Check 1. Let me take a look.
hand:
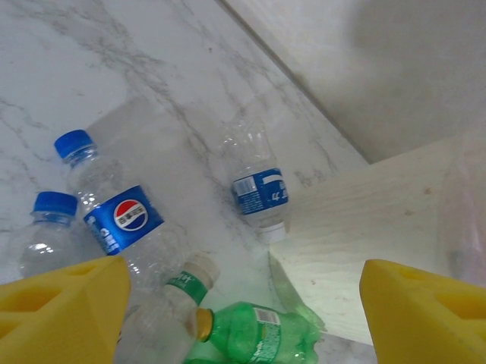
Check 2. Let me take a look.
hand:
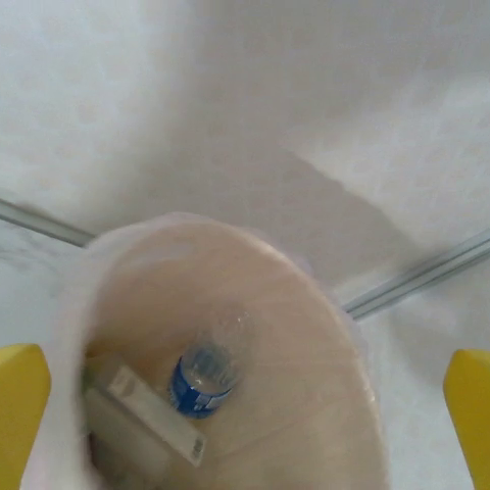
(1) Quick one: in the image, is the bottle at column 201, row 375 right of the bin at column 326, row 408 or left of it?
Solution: Left
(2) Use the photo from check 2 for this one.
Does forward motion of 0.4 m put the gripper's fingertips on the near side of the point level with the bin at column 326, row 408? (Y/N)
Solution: N
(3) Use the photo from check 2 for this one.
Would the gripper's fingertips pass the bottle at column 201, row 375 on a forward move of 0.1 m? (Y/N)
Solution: N
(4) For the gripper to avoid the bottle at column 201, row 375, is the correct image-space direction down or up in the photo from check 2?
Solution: Up
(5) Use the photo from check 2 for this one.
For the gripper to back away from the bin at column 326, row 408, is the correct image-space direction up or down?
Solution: Up
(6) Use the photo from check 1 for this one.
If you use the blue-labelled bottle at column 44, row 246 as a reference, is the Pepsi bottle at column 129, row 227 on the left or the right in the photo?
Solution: Right
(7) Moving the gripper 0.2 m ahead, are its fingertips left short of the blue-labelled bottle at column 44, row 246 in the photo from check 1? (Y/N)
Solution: N
